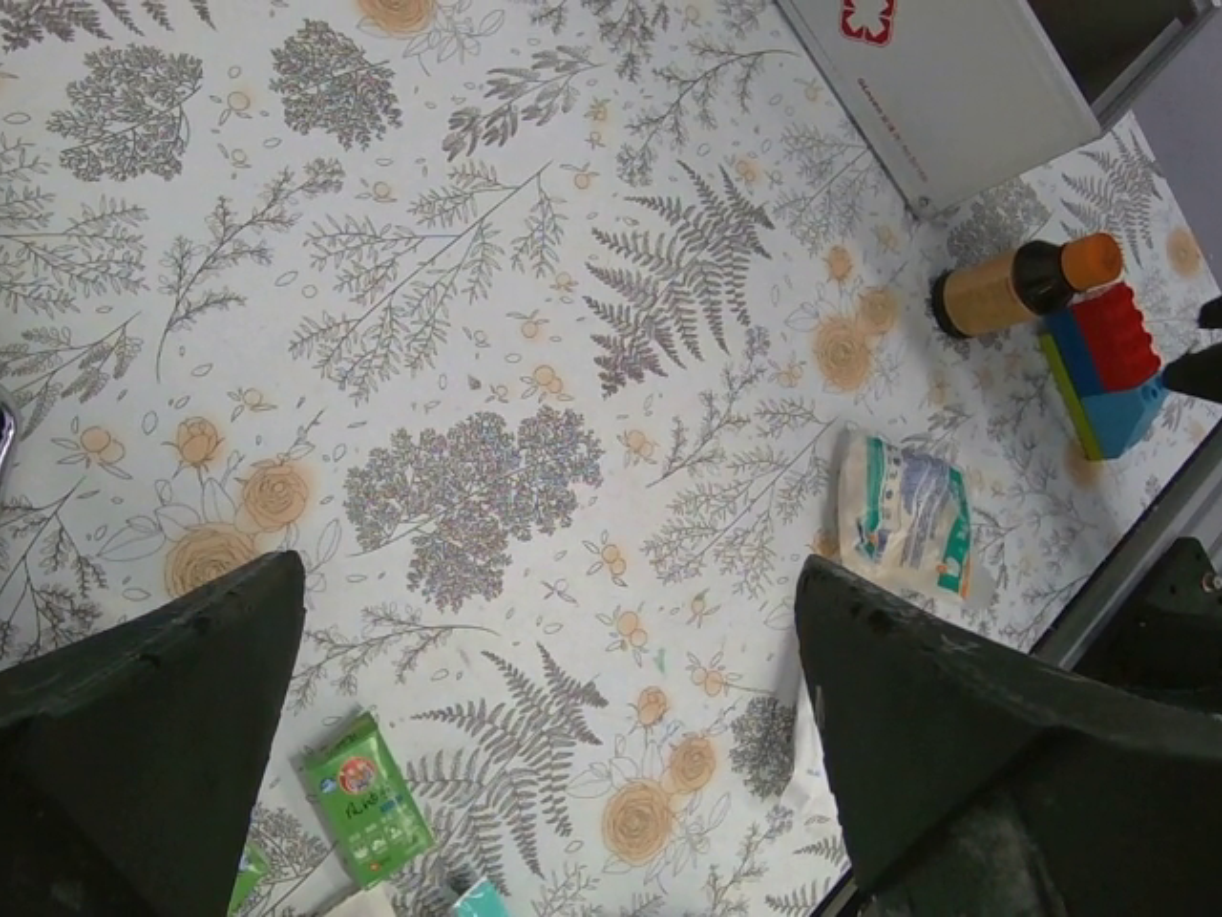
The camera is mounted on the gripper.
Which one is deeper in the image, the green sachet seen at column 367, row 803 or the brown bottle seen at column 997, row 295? brown bottle
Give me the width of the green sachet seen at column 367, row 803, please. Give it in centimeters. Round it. 3
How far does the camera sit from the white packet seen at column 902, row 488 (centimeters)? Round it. 47
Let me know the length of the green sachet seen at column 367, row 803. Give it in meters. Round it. 0.06
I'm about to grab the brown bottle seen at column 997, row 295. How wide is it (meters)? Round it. 0.04
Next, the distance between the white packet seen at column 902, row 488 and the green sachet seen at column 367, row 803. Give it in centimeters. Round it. 33
